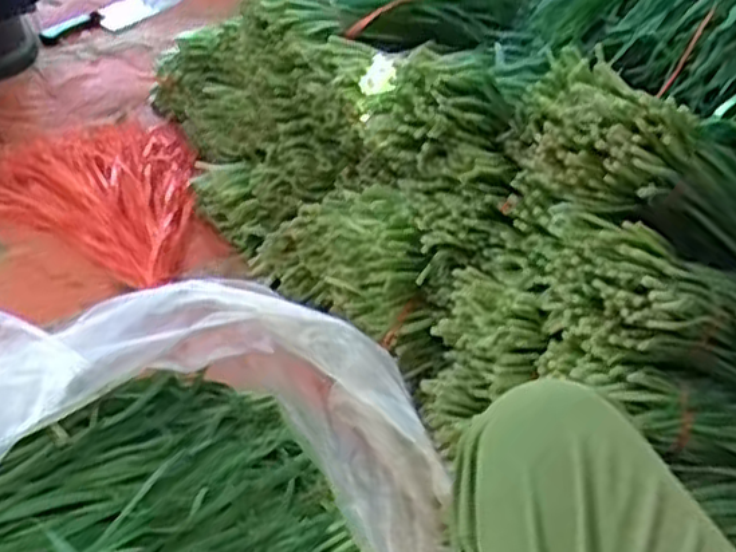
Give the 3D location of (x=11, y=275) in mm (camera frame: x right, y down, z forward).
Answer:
(-432, -1, 1098)

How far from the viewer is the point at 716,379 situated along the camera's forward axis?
78.2 cm

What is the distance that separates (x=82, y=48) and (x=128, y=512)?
3.043 ft

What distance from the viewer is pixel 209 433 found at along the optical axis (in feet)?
2.768

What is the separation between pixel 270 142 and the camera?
3.534ft

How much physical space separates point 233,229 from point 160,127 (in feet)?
0.781

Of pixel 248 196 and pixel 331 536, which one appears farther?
pixel 248 196

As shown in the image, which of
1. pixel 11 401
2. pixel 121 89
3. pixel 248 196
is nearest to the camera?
pixel 11 401

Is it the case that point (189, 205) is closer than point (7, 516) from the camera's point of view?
No

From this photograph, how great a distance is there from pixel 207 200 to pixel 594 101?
0.569 meters

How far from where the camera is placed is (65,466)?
0.805 m

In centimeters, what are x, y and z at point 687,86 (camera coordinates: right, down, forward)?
(36.7, -21.8, 104.2)

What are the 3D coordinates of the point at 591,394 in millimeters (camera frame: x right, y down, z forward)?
(134, 71, 542)

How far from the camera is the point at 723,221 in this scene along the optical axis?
83.8 centimetres

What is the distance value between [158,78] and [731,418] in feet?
2.962

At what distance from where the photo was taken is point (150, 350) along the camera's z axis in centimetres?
72.1

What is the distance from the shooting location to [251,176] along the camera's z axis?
1.104m

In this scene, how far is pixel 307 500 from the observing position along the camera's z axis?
0.824 m

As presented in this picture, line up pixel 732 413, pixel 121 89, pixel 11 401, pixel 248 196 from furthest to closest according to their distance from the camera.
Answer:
pixel 121 89, pixel 248 196, pixel 732 413, pixel 11 401

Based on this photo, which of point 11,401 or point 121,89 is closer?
point 11,401

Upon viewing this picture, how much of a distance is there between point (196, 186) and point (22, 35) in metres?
0.490

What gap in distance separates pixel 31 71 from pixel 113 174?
33.0 centimetres

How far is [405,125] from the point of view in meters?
0.853
